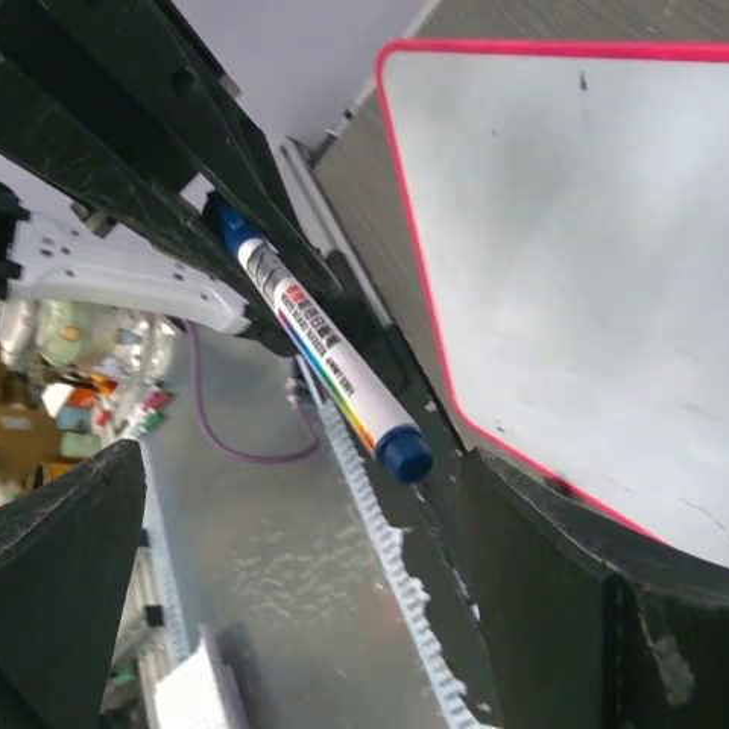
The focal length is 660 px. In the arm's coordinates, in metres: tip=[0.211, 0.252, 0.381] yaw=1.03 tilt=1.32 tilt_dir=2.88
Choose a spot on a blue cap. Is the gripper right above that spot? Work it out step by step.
Blue cap: at (404, 454)
Spot straight below the gripper: (725, 531)
Gap right in the picture: about 0.026 m (as if seen from straight overhead; perspective puts the point's pixel left of the landing spot)
Gap up in the picture: about -0.003 m
Picture right, in the arm's axes = (cos(yaw), sin(yaw)) = (cos(1.03), sin(1.03)) = (0.515, 0.857)
Picture up, in the arm's axes = (-sin(yaw), cos(yaw)) = (-0.857, 0.515)
Move = gap right * picture right + gap up * picture up = 0.026 * (0.515, 0.857) + (-0.003) * (-0.857, 0.515) = (0.016, 0.021) m
Target = tip + move = (0.211, 0.252) + (0.016, 0.021) = (0.227, 0.273) m
Distance to move = sqrt(0.016^2 + 0.021^2) = 0.026 m
Lined up (within 0.02 m)? 0.026 >= 0.02, so no
